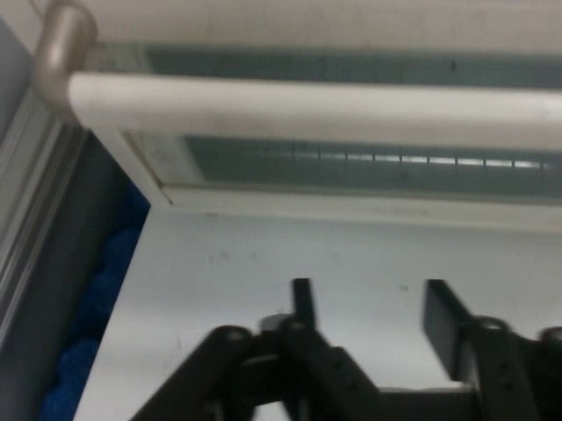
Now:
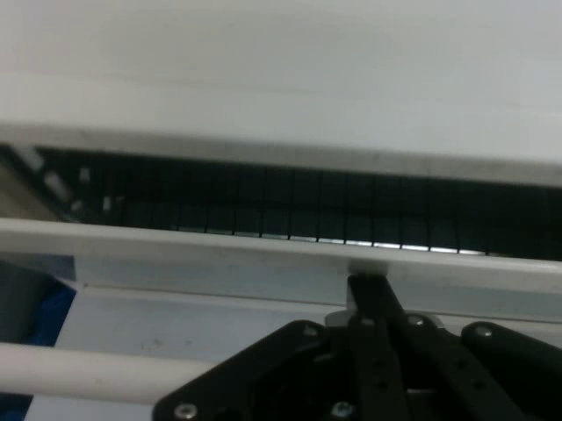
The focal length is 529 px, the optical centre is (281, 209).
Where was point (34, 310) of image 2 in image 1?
[100, 250]
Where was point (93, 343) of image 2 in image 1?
[164, 258]
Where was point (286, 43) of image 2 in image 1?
out of view
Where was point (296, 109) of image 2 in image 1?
out of view
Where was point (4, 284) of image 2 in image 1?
[74, 224]
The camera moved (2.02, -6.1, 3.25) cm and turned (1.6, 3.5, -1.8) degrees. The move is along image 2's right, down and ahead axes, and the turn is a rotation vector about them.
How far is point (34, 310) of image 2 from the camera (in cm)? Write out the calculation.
Same point in image 1: (100, 250)
Lens distortion: small
Without the rotation = (100, 250) rotated by (-1.6, -3.5, 1.8) degrees = (61, 260)
Disparity in y = 260 − 310 = -50 px
Pixels from centre = 260 − 209 = 51 px
Depth = (focal length × move down − pixels from centre × move ahead) / disparity = (529 × (-6.1) − 51 × 3.25) / (-50) = (-3226.9 − 165.75) / (-50) = -3392.65 / (-50) = 67.9 cm
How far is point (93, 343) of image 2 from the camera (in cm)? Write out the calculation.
Same point in image 1: (164, 258)
Lens distortion: small
Without the rotation = (164, 258) rotated by (-1.6, -3.5, 1.8) degrees = (127, 270)
Disparity in y = 270 − 343 = -73 px
Pixels from centre = 270 − 209 = 61 px
Depth = (focal length × move down − pixels from centre × move ahead) / disparity = (529 × (-6.1) − 61 × 3.25) / (-73) = (-3226.9 − 198.25) / (-73) = -3425.15 / (-73) = 46.9 cm
